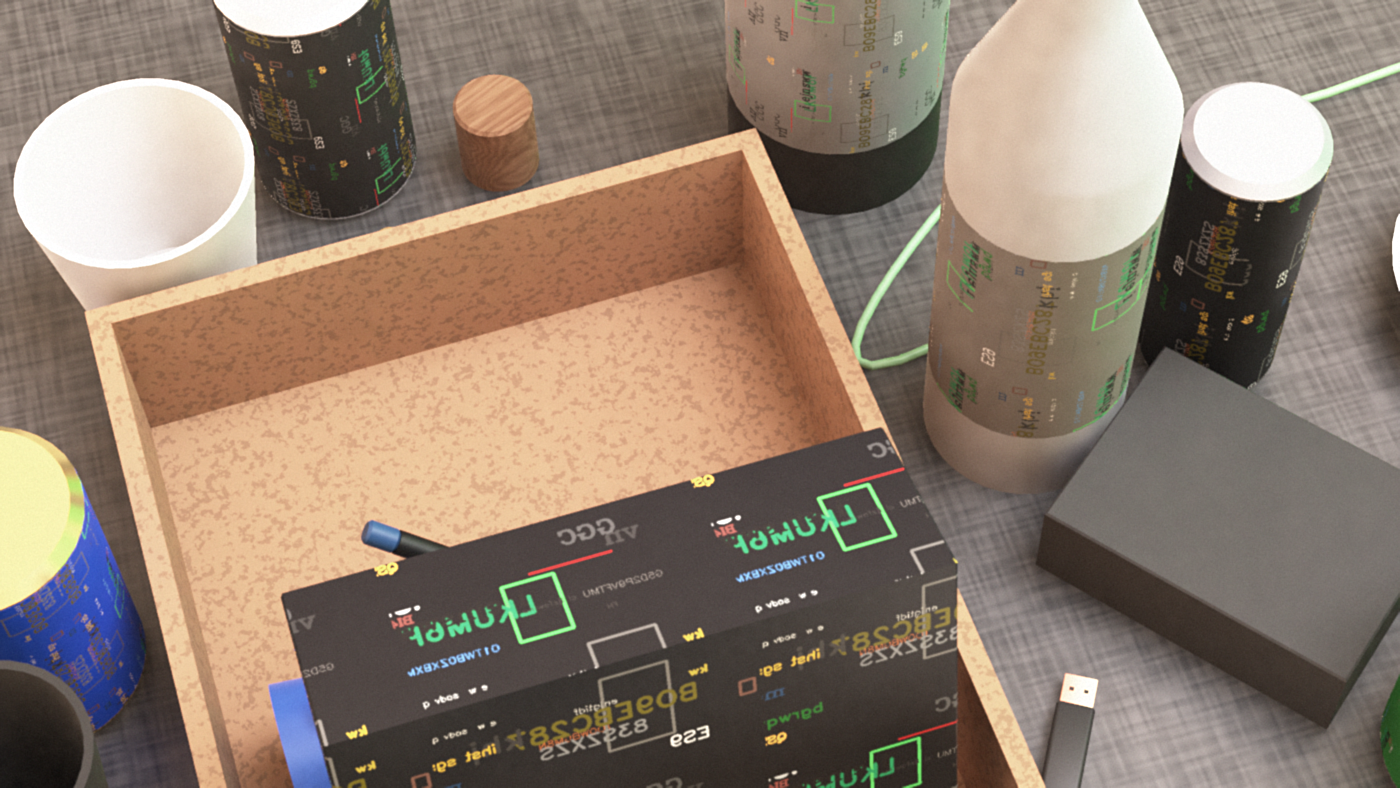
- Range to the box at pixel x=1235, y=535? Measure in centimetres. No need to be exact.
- approximately 93 cm
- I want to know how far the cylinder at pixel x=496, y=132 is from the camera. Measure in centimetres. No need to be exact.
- approximately 104 cm
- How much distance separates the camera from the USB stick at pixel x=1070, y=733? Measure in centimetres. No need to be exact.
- approximately 92 cm
